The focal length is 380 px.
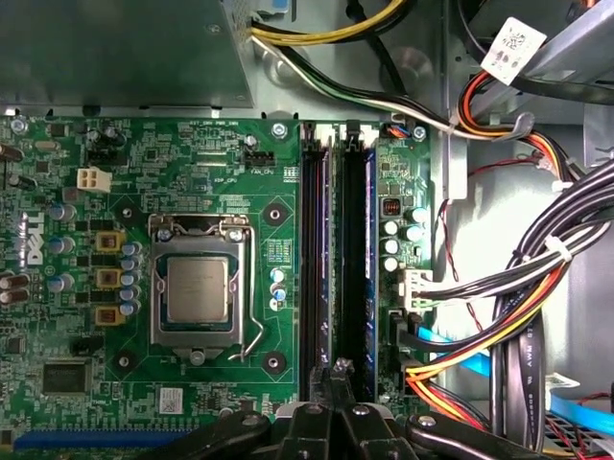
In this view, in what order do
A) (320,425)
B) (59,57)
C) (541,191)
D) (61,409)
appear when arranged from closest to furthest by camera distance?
(320,425) < (59,57) < (61,409) < (541,191)

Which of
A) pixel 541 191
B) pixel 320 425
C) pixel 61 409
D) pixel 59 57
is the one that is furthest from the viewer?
pixel 541 191

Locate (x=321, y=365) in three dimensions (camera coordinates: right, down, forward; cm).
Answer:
(0.8, 6.4, 18.8)

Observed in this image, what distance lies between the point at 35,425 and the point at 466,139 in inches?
10.46

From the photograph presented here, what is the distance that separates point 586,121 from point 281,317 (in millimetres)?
161

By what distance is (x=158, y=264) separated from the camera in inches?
7.42

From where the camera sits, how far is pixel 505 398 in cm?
14.9

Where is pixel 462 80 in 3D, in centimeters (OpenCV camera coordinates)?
(8.5, -8.4, 20.4)

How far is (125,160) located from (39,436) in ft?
0.47

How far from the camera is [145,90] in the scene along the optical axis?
0.595 ft

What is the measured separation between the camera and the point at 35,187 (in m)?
0.19

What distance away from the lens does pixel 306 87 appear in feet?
0.68

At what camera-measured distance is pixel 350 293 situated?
0.19m

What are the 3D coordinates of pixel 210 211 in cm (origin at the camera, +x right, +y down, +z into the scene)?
(-4.8, -1.2, 19.4)

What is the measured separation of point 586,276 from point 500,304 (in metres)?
0.10

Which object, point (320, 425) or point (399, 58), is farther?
point (399, 58)

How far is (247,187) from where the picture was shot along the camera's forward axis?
195 mm

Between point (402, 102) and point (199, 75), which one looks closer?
point (199, 75)

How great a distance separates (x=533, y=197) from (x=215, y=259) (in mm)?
180

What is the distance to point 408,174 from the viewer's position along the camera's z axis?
0.646 feet

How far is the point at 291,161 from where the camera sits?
0.641 ft

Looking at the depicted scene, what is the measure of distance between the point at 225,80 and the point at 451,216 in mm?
137
